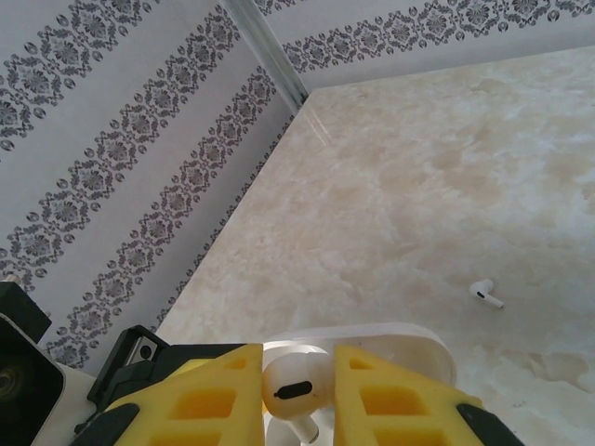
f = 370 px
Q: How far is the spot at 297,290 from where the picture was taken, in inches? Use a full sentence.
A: Seen from the camera, the spot at 297,290 lies at a depth of 19.3 in.
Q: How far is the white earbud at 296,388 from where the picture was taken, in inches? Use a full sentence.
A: Seen from the camera, the white earbud at 296,388 lies at a depth of 3.4 in.
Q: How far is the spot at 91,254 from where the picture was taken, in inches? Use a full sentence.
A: Seen from the camera, the spot at 91,254 lies at a depth of 22.3 in.
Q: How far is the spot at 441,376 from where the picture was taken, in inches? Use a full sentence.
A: Seen from the camera, the spot at 441,376 lies at a depth of 3.8 in.
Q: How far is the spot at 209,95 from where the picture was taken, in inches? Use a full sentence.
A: Seen from the camera, the spot at 209,95 lies at a depth of 26.9 in.
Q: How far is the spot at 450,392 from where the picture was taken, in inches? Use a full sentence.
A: Seen from the camera, the spot at 450,392 lies at a depth of 2.6 in.
